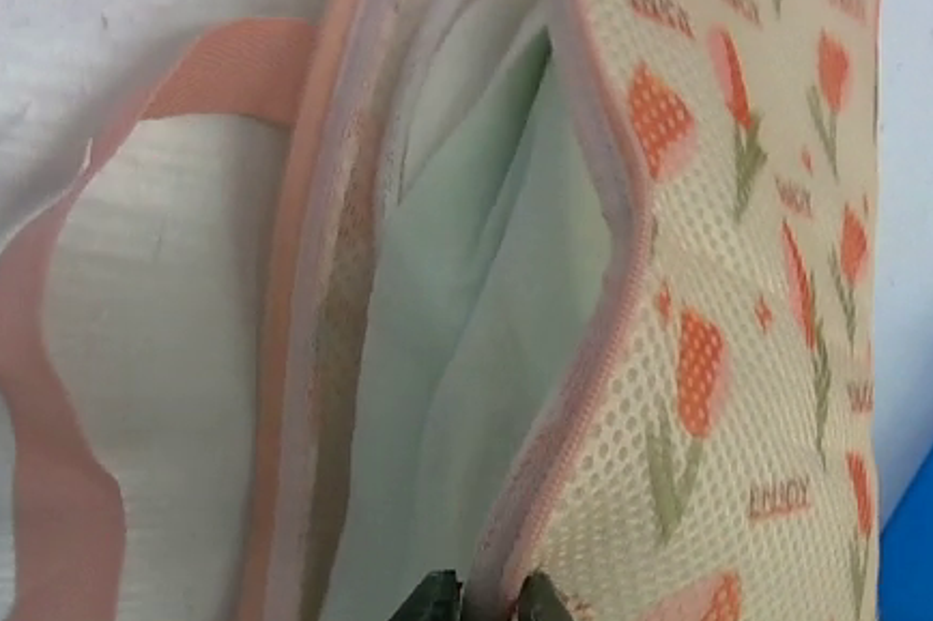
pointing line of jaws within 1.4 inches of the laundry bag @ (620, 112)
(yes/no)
No.

